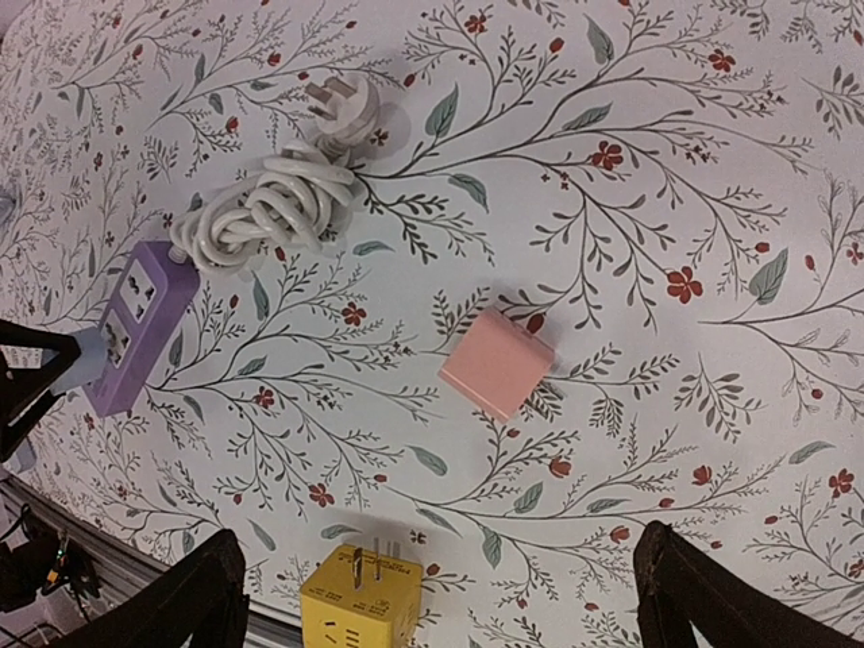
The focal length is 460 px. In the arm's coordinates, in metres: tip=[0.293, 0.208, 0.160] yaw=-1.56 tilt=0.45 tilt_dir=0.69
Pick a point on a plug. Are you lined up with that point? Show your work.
Plug: at (346, 107)
Where the gripper would land: (515, 410)
Error right in the picture ≈ -0.074 m
Error up in the picture ≈ 0.148 m
Picture right, in the arm's axes = (cos(yaw), sin(yaw)) = (cos(-1.56), sin(-1.56)) = (0.011, -1.000)
Picture up, in the arm's axes = (-sin(yaw), cos(yaw)) = (1.000, 0.011)
Move = error right × picture right + error up × picture up = -0.074 × (0.011, -1.000) + 0.148 × (1.000, 0.011) = (0.147, 0.076) m
New position = tip + move = (0.293, 0.208) + (0.147, 0.076) = (0.440, 0.284) m
Length of the move = √(0.147² + 0.076²) = 0.165 m
Lined up (within 0.02 m)? 0.165 ≥ 0.02, so no
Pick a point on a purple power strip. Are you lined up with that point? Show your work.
Purple power strip: at (145, 309)
Where the gripper would land: (515, 410)
Error right in the picture ≈ -0.244 m
Error up in the picture ≈ 0.050 m
Picture right, in the arm's axes = (cos(yaw), sin(yaw)) = (cos(-1.56), sin(-1.56)) = (0.011, -1.000)
Picture up, in the arm's axes = (-sin(yaw), cos(yaw)) = (1.000, 0.011)
Move = error right × picture right + error up × picture up = -0.244 × (0.011, -1.000) + 0.050 × (1.000, 0.011) = (0.047, 0.245) m
New position = tip + move = (0.293, 0.208) + (0.047, 0.245) = (0.340, 0.453) m
Length of the move = √(0.047² + 0.245²) = 0.249 m
Lined up (within 0.02 m)? 0.249 ≥ 0.02, so no
